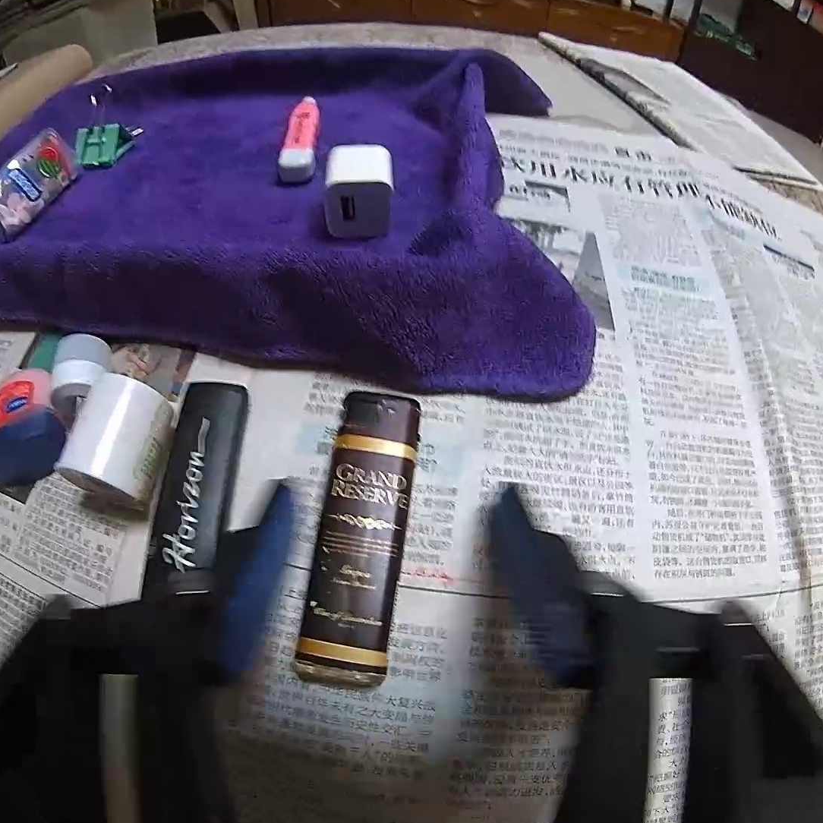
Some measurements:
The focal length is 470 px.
If the robot was trying to centre the green binder clip, did its aim overshoot to the right?

Yes.

To slide the green binder clip horizontally in the image until it touches the white charger, which way does the green binder clip move, right or left?

Right.

If this photo were flipped upside down, would the white charger appear below the brown Grand Reserve bottle near x=367, y=499?

Yes.

